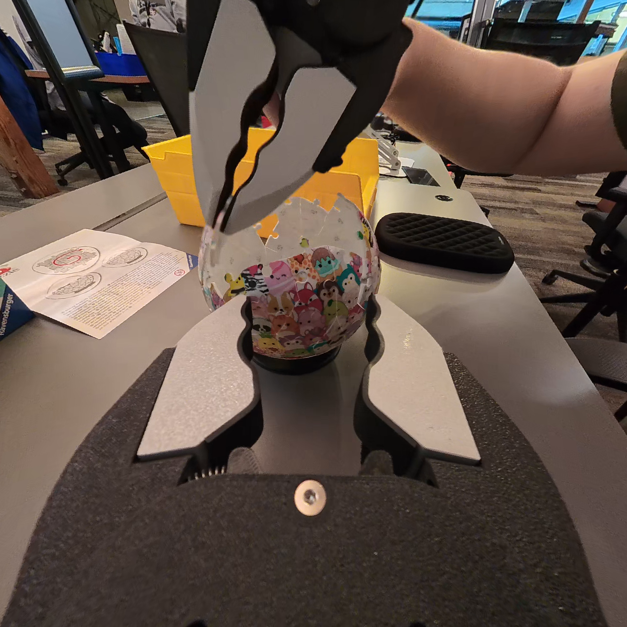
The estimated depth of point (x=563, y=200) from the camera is 2.623 m.
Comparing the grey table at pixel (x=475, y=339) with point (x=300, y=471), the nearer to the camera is point (x=300, y=471).
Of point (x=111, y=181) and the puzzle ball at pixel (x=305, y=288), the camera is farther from point (x=111, y=181).
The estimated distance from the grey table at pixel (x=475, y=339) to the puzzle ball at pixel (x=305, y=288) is 0.198 m.
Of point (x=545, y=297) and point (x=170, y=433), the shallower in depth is point (x=170, y=433).
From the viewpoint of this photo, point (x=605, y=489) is 0.163 m away.
